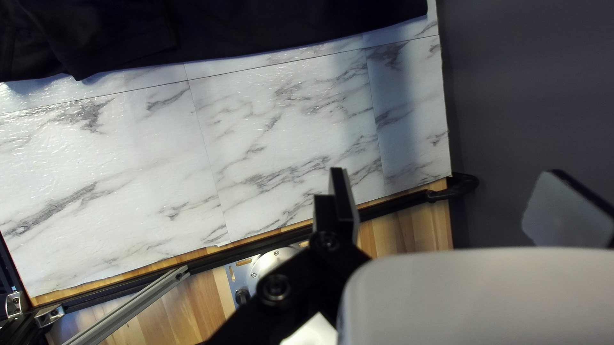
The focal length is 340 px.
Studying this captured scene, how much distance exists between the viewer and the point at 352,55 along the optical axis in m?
0.586

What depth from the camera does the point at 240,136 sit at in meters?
0.557

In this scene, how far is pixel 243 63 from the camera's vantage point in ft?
1.766

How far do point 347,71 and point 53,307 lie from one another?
1.958 feet

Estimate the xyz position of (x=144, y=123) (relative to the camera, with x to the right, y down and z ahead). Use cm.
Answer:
(-23.3, -7.8, 51.2)

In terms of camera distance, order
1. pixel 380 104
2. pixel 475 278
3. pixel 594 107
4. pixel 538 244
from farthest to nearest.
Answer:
pixel 380 104, pixel 594 107, pixel 538 244, pixel 475 278

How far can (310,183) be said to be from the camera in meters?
0.606

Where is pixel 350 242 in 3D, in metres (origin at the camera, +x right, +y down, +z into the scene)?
(0.017, 0.021, 0.106)

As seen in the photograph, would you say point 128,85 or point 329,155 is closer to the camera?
point 128,85

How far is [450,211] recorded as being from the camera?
0.713 meters

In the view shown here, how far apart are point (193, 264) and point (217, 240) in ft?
0.176

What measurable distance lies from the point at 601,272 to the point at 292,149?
0.522m

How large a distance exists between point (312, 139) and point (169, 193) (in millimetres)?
255

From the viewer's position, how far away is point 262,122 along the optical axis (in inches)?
22.18

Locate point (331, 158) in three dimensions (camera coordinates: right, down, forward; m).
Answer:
(0.062, -0.029, 0.609)

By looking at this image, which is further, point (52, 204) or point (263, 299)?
point (52, 204)

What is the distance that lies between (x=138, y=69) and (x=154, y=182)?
0.171 m

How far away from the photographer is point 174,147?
0.531m

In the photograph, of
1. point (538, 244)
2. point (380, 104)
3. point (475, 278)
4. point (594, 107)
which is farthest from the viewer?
point (380, 104)

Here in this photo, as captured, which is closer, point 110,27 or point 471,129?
point 110,27

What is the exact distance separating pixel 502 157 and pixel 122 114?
649 millimetres

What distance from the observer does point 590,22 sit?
17.47 inches

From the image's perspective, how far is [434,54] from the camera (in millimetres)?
630
